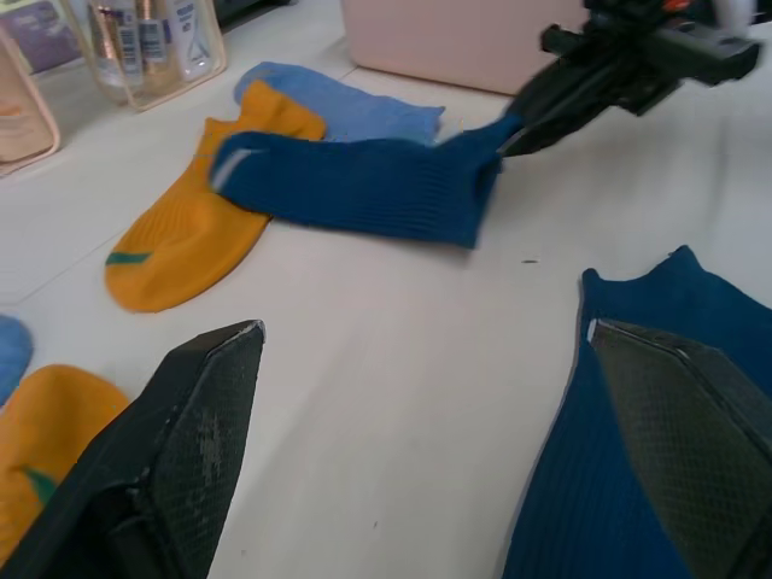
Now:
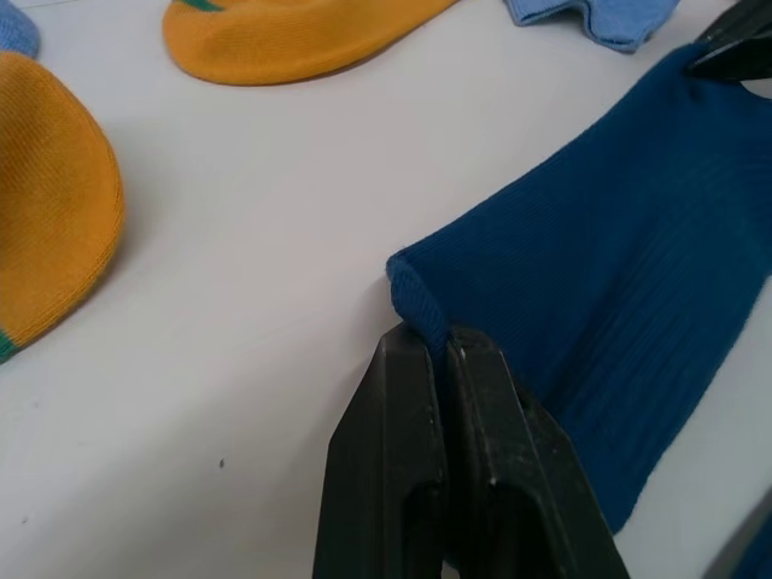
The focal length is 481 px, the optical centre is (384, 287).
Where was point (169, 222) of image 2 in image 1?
hidden
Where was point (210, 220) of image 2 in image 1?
hidden
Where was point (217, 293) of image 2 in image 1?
hidden
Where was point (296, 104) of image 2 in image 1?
[217, 305]
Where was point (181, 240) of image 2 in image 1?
hidden
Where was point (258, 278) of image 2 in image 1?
hidden
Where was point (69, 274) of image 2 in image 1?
hidden
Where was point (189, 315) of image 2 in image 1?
hidden
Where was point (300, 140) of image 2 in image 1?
hidden
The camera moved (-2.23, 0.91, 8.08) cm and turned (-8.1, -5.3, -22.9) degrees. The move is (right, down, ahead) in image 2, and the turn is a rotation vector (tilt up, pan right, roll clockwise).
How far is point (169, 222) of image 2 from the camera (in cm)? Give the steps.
In image 1: hidden, so can't triangulate
Depth by eye ≈ 12.6 cm
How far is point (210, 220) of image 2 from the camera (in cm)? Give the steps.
In image 1: hidden, so can't triangulate
Depth by eye ≈ 12.8 cm
